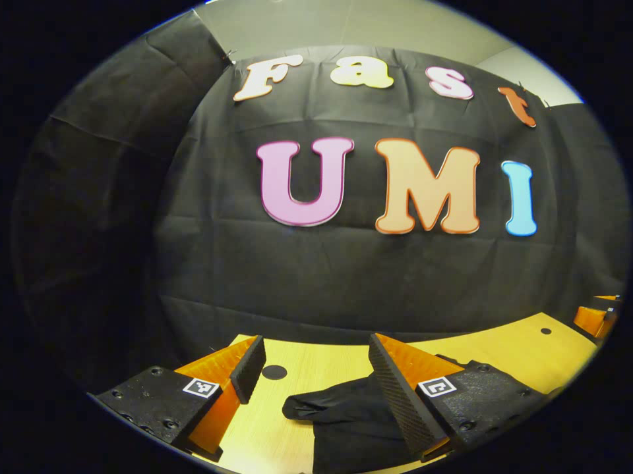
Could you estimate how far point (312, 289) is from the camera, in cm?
58.6 centimeters
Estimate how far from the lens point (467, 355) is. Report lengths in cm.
33.8 centimeters
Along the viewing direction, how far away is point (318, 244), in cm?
57.2 centimeters
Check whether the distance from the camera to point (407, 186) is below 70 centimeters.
yes
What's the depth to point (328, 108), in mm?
556 millimeters
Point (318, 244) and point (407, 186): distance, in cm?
30.2 centimeters
